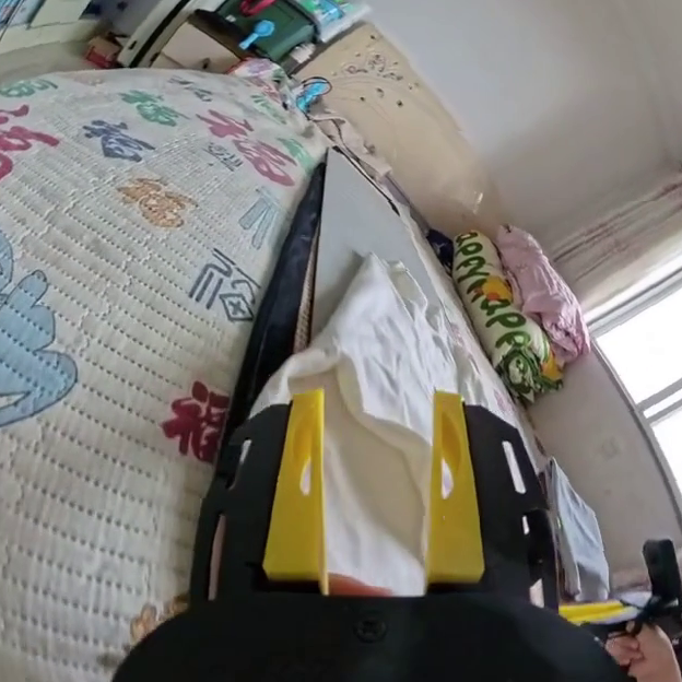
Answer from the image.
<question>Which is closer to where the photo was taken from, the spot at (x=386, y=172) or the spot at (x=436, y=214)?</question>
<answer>I'd say the spot at (x=386, y=172).</answer>
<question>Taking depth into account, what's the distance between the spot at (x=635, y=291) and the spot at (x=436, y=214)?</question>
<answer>I'd say 1.73 m.</answer>
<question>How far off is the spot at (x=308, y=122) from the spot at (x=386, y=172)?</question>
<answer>Looks like 0.66 m.</answer>
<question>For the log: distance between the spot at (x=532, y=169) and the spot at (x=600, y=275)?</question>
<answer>Looks like 1.07 m.</answer>
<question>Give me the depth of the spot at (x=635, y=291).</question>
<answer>Around 1.66 m.</answer>
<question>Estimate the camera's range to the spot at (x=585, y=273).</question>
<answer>About 1.88 m from the camera.</answer>
